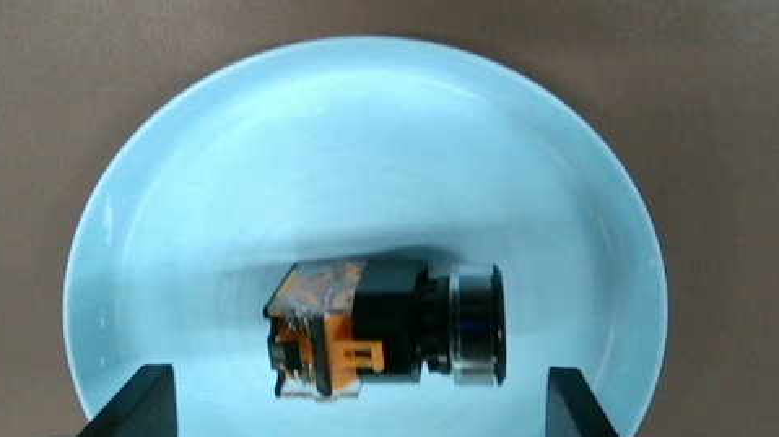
TCP correction for the orange switch at pixel (382, 330) - 0.6 cm right, 1.6 cm up
the orange switch at pixel (382, 330) forward offset from fingertips along the gripper's axis - 0.9 cm
